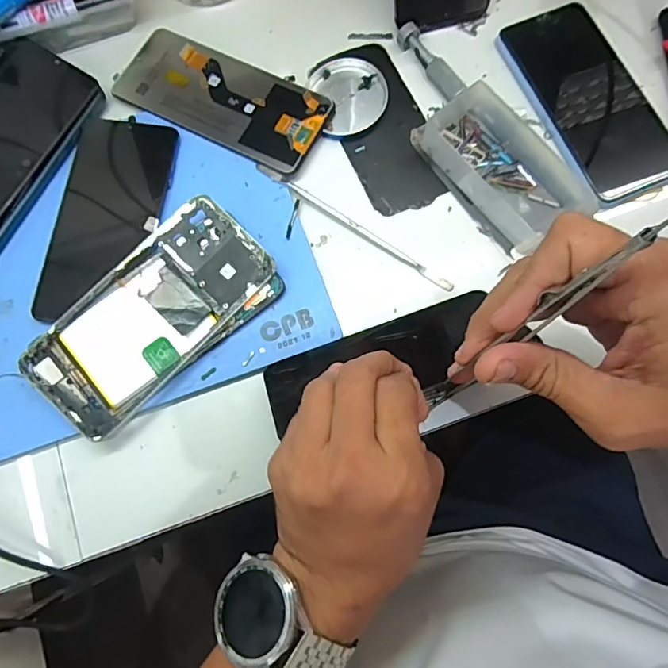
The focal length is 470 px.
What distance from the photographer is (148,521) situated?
0.977 feet

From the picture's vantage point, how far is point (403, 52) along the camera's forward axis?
0.381 metres

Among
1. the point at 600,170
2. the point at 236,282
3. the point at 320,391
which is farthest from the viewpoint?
the point at 600,170

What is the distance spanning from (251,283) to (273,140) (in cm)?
12.1

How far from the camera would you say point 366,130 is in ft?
1.191

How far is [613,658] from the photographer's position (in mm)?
260

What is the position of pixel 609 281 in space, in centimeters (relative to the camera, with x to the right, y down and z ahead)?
(10.8, -2.1, 18.4)

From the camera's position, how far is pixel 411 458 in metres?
0.209

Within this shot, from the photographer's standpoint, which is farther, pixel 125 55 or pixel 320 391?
pixel 125 55

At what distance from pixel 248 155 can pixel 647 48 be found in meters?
0.337

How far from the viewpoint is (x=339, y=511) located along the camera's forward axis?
8.13 inches

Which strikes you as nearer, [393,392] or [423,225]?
[393,392]

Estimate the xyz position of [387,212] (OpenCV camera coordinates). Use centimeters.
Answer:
(4.0, -9.1, 35.1)

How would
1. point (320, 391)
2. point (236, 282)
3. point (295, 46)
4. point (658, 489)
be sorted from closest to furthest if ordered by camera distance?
point (320, 391), point (236, 282), point (295, 46), point (658, 489)

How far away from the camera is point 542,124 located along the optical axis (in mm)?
367

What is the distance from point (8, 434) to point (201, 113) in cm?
26.7

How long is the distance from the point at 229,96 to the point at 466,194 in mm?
198

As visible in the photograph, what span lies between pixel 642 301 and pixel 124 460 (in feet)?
0.988

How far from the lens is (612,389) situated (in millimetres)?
197

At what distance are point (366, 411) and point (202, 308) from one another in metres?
0.146

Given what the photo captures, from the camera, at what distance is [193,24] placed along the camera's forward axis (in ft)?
1.280

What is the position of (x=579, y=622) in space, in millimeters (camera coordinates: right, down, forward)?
(145, 171, 278)

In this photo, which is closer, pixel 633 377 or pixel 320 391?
pixel 633 377
